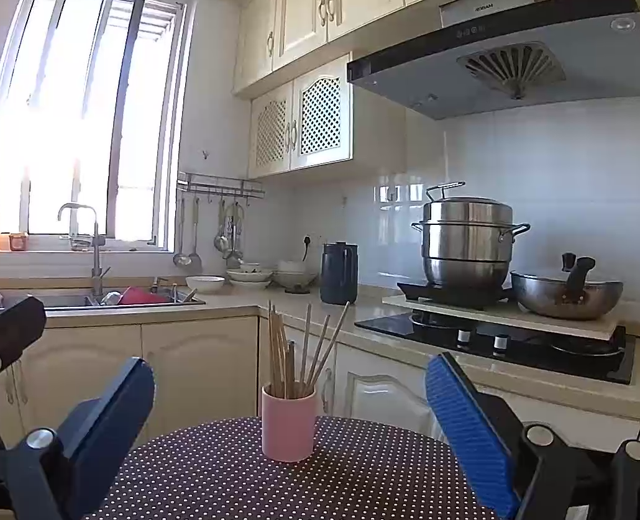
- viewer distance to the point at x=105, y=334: 1.006 metres.
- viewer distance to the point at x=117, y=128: 1.578 metres.
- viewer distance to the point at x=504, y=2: 0.790 metres.
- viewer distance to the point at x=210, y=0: 1.711 metres.
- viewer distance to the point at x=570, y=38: 0.642 metres.
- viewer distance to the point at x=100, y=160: 1.552 metres.
